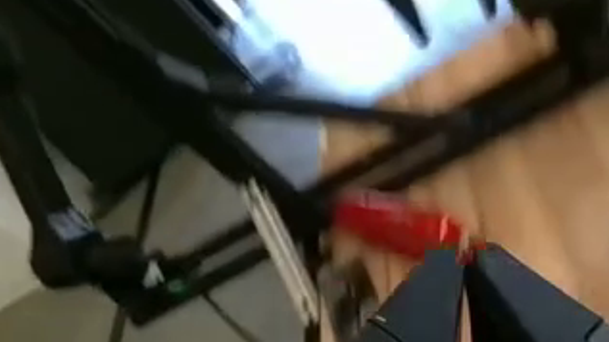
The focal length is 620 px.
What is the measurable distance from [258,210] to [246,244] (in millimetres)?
133

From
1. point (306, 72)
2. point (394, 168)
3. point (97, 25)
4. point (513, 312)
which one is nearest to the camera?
point (513, 312)

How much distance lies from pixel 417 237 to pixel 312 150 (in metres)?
0.262

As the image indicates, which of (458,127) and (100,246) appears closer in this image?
(458,127)

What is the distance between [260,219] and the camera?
0.665 meters

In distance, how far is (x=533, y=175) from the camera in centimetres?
56.9

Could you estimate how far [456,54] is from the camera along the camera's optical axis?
75.3 cm

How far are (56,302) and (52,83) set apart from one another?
874mm

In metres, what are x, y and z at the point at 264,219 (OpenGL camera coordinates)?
(-0.039, -0.051, -0.664)

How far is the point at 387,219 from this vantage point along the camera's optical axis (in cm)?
58.6

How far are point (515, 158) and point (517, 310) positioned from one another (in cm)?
55.4

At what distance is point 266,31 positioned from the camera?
334.1 cm

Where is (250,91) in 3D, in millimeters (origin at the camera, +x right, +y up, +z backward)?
(-47, 73, -588)

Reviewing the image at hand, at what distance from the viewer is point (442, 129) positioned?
0.619 meters

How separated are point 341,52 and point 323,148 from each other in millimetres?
1961

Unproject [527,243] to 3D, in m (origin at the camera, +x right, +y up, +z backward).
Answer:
(0.196, -0.064, -0.527)

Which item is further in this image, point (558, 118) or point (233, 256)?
point (233, 256)

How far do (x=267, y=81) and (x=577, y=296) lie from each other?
2.567m

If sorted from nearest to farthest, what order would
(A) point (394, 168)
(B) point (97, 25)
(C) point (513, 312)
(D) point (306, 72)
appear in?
1. (C) point (513, 312)
2. (B) point (97, 25)
3. (A) point (394, 168)
4. (D) point (306, 72)

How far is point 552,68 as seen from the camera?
24.31 inches

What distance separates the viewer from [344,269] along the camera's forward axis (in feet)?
2.146

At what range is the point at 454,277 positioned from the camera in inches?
3.41

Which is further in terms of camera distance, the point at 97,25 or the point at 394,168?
the point at 394,168
